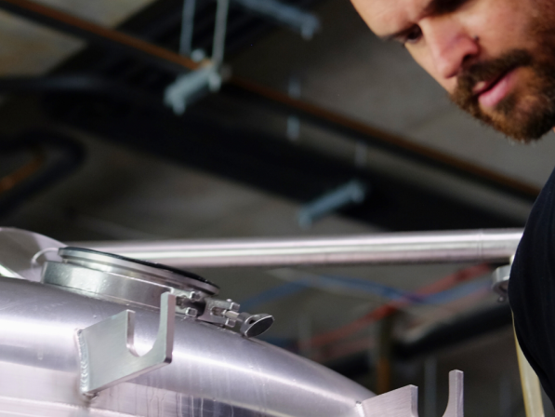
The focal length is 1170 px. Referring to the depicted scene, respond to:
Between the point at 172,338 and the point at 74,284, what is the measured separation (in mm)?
317

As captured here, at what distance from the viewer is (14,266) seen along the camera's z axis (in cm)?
127

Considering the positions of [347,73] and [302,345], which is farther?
[302,345]

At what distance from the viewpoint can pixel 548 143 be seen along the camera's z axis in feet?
12.7

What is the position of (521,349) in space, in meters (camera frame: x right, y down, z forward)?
(0.23, 0.13, 1.11)

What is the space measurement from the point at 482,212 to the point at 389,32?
138 inches

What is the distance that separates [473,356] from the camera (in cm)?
588

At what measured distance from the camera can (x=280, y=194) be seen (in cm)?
416

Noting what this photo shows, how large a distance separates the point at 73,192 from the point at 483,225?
1589 millimetres

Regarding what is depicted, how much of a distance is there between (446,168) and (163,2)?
3.79 feet

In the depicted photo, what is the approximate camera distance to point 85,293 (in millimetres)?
1111

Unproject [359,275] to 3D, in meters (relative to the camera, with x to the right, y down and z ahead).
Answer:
(0.35, 0.29, 5.05)

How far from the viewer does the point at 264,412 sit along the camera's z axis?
3.37 ft

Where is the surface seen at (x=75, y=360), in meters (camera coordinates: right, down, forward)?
(-0.16, 0.12, 0.95)

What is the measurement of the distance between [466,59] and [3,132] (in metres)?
3.57

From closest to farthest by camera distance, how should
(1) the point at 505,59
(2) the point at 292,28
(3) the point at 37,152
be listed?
(1) the point at 505,59, (2) the point at 292,28, (3) the point at 37,152

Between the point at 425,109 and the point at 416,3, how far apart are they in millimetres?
3055

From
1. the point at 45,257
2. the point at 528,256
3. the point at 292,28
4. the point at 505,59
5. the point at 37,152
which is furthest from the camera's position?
the point at 37,152

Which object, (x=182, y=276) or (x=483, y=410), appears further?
(x=483, y=410)

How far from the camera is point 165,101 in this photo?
3.59 meters

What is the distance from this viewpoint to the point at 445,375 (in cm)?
638

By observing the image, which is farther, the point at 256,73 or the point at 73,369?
the point at 256,73

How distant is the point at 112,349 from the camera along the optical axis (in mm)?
918
